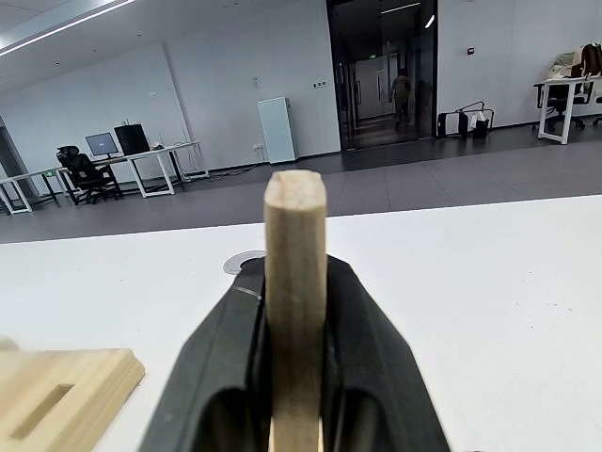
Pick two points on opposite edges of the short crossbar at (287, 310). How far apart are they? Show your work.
True size ≈ 1.2 cm
Opposite edges: (265, 310), (325, 310)
Apparent size = 325 - 265 = 60 px
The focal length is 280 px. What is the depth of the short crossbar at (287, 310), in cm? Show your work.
Distance = focal length * true size / apparent size = 280 * 1.2 / 60 = 5.6 cm
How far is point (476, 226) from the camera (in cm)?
33.1
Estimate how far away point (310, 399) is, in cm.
6.2
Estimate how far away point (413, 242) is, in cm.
32.3
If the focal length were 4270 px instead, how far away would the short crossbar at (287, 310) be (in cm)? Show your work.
Distance = focal length * true size / apparent size = 4270 * 1.2 / 60 = 85.4 cm
